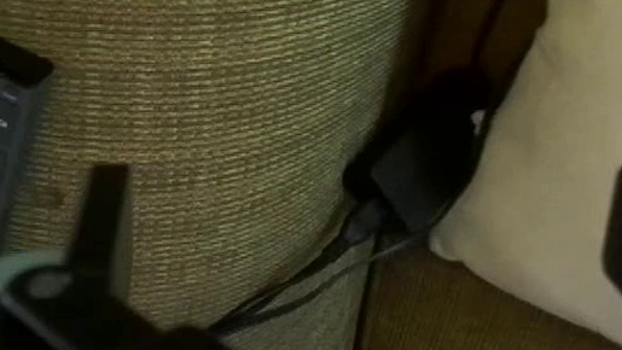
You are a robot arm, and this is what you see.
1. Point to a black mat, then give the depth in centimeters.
Can't see any black mat
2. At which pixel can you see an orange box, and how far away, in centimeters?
Not visible
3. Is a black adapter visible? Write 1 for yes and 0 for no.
1
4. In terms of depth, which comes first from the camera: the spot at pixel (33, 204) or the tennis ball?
Not visible
